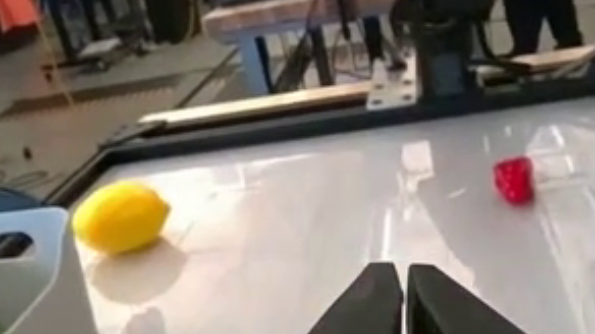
Do you know how wide the yellow lemon at <123, 214> is in inches? Roughly 2.3 in.
